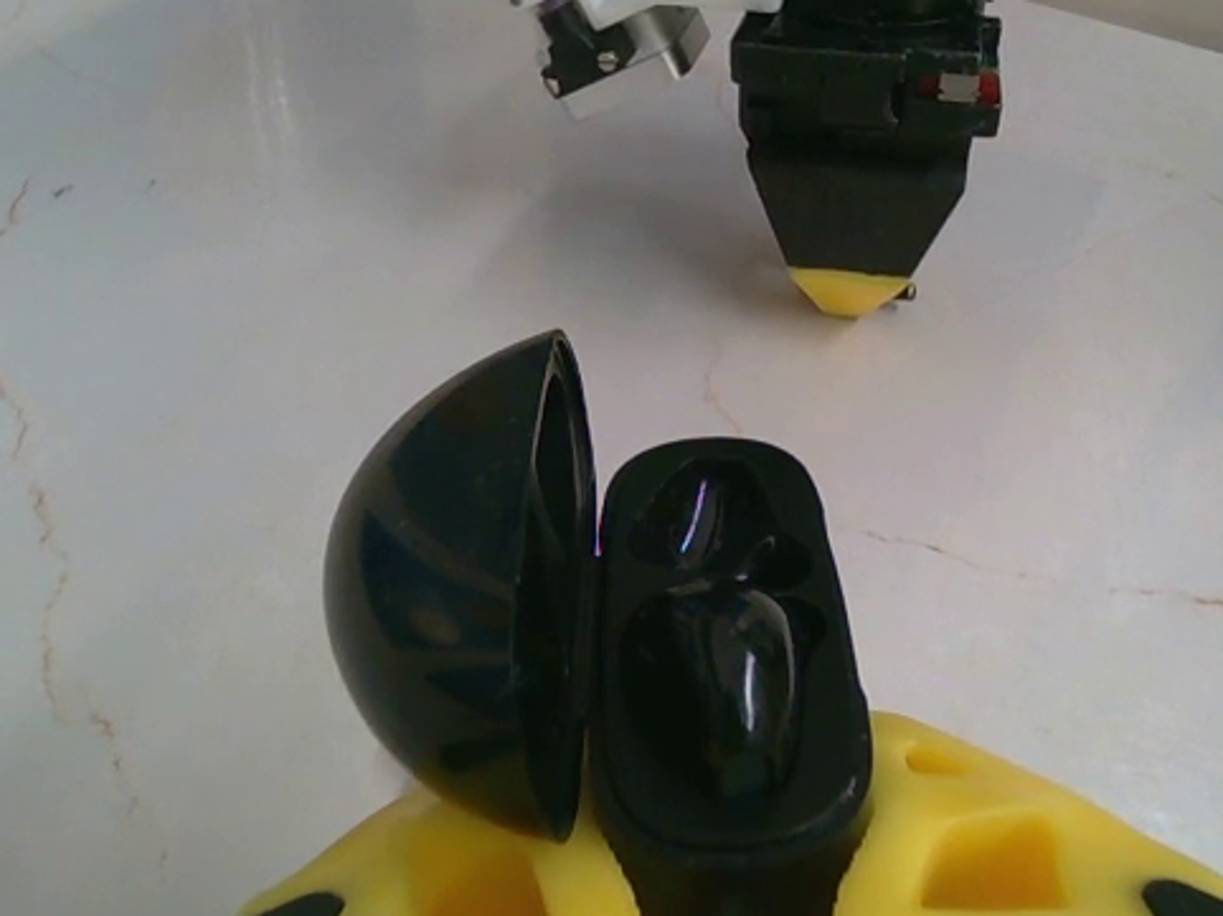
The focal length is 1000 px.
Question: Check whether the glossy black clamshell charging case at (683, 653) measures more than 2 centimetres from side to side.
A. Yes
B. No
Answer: A

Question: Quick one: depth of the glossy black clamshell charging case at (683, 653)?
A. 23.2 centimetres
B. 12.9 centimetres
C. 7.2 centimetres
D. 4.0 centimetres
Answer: C

